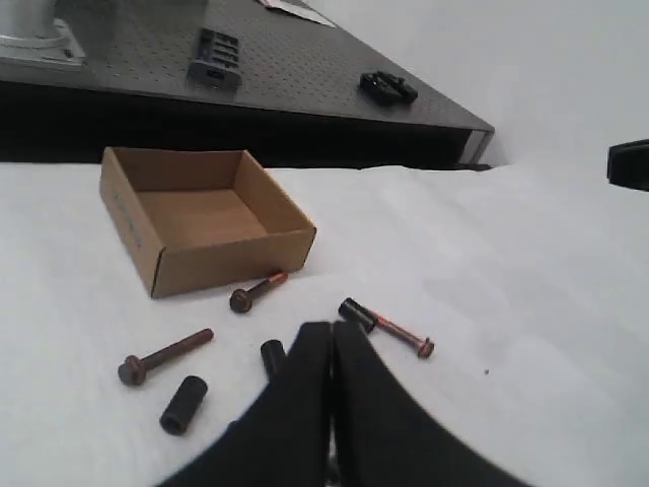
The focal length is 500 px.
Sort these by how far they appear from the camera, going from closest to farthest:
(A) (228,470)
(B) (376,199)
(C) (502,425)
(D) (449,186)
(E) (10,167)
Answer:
(A) (228,470), (C) (502,425), (E) (10,167), (B) (376,199), (D) (449,186)

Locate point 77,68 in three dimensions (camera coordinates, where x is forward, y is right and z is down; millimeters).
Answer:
(553, -271, -168)

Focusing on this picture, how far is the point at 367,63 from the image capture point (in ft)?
3.51

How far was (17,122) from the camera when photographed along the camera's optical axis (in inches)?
20.41

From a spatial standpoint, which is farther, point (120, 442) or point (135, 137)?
point (135, 137)

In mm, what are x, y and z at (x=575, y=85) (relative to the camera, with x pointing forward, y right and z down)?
(841, 417, -227)

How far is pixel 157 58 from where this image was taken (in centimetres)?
67.3

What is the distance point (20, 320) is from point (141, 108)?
30.3 centimetres

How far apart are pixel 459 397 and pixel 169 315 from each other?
24.4 cm

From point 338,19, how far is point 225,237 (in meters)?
1.03

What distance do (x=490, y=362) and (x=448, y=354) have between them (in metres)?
0.04

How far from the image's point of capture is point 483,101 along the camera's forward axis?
0.99 m

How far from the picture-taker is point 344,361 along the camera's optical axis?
0.312ft

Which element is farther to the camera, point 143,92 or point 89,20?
point 89,20

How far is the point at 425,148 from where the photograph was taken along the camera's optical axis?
0.89m

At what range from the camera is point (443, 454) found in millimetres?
66

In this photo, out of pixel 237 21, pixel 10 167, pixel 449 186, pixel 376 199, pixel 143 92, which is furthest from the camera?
pixel 237 21

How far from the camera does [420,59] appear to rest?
1.12 metres

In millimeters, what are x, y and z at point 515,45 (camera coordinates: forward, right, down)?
(929, 350, -325)

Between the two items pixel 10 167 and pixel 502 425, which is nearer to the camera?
pixel 502 425

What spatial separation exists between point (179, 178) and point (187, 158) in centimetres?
2.3

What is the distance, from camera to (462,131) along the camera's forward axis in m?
0.92

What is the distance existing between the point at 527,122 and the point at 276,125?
1.620ft
